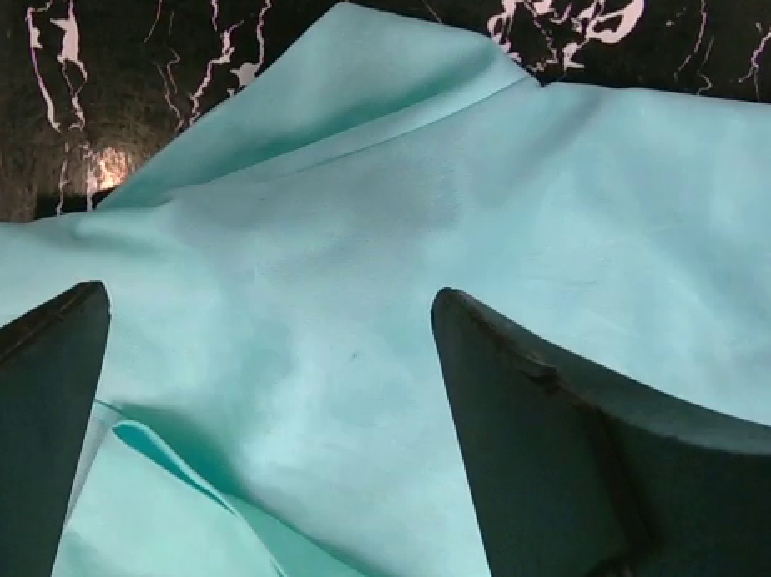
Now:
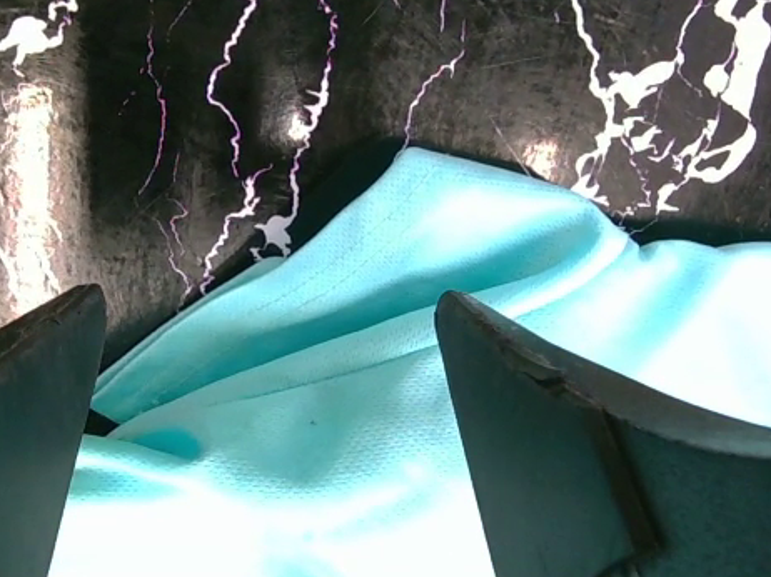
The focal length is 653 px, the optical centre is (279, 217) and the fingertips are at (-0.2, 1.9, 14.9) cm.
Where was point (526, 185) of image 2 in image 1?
[435, 29]
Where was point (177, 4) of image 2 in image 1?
out of view
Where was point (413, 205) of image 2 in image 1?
[344, 49]
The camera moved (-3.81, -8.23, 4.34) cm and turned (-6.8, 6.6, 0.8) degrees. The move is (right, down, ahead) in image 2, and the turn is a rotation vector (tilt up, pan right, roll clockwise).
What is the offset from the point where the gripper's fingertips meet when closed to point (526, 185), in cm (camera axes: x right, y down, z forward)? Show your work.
In image 1: (435, 29)
Lens distortion: small
With the camera's turn undone = (435, 29) rotated by (6.8, -6.6, -0.8) degrees = (359, -55)
Parallax in y = -55 - 185 = -240 px
Pixels from centre = -55 - 217 = -272 px
Depth = (focal length × move down - pixels from centre × move ahead) / parallax = (653 × (-8.23) - (-272) × 4.34) / (-240) = (-5374.19 - (-1180.48)) / (-240) = -4193.71 / (-240) = 17.5 cm
Right of the camera = (x - centre x) × depth / focal length = (526 - 279) × 17.5 / 653 = 6.6 cm
Down from the camera = (y - centre y) × depth / focal length = (185 - 217) × 17.5 / 653 = -0.9 cm
From the fingertips = (right, down, depth) - fingertips = (6.6, -0.9, 17.5) - (-0.2, 1.9, 14.9) = (6.8, -2.8, 2.6) cm
Between the fingers? no
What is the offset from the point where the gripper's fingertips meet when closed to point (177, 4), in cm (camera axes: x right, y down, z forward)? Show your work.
In image 1: out of view, so can't triangulate
Depth ≈ 15.9 cm
Right of the camera = (x - centre x) × depth / focal length = (177 - 279) × 15.9 / 653 = -2.5 cm
Down from the camera = (y - centre y) × depth / focal length = (4 - 217) × 15.9 / 653 = -5.2 cm
From the fingertips = (right, down, depth) - fingertips = (-2.5, -5.2, 15.9) - (-0.2, 1.9, 14.9) = (-2.3, -7.1, 1.0) cm
Between the fingers? no
